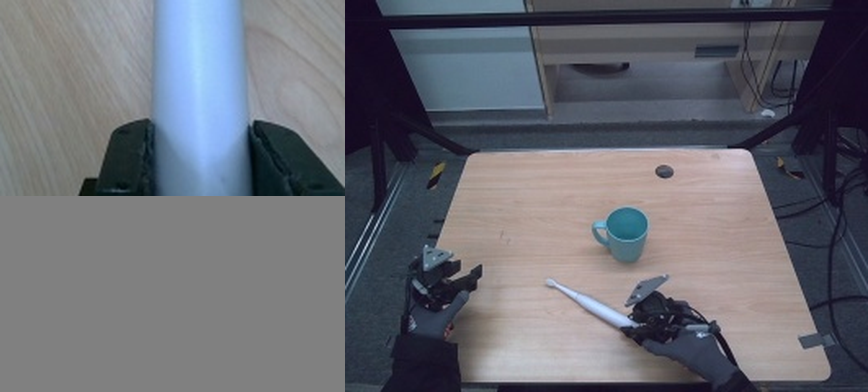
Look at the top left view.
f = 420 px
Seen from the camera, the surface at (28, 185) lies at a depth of 12 cm.
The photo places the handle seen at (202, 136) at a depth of 9 cm.
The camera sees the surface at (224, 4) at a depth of 10 cm.
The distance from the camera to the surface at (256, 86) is 13 cm.
